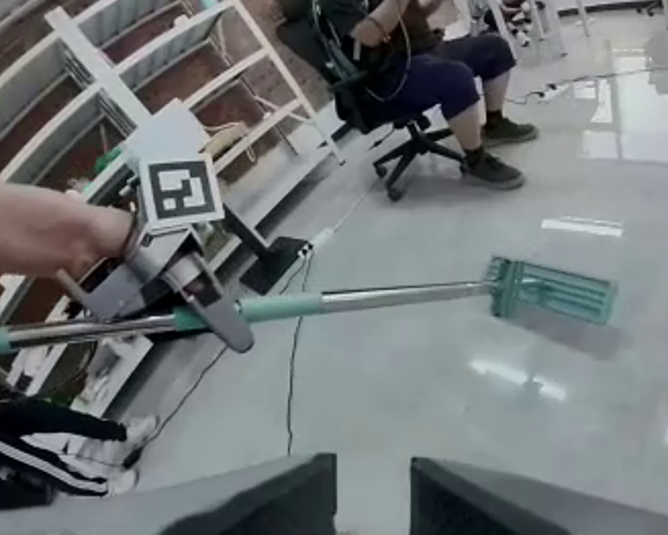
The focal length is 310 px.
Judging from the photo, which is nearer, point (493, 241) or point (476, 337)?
point (476, 337)

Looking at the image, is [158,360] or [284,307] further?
[158,360]

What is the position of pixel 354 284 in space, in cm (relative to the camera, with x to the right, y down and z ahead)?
(7.8, 6.6, 117.7)

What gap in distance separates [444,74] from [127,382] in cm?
238.1

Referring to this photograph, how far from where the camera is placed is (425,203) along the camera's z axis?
4.273 ft

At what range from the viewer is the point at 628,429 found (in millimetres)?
388

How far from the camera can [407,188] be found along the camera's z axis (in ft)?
4.827

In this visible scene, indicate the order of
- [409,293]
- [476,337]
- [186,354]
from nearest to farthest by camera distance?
[409,293], [476,337], [186,354]

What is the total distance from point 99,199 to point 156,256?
2047 millimetres

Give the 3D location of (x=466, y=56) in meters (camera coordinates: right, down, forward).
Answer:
(0.523, -0.903, 1.121)

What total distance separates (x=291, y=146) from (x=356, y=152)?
1.857ft

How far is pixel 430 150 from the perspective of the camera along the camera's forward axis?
1.493 m

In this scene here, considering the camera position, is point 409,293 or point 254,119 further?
point 254,119

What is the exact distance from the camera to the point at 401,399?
74.1cm

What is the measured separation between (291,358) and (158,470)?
787mm

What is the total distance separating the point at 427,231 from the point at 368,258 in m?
0.258

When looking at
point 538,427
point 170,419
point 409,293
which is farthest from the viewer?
point 170,419

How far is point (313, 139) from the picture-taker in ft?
8.336

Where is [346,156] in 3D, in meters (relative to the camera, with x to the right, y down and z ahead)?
(0.082, -0.834, 2.287)

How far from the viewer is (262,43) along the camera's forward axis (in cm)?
168.4

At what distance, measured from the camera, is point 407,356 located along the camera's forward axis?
0.826m

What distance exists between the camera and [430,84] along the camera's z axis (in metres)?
1.060

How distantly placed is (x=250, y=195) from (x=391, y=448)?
1990 millimetres
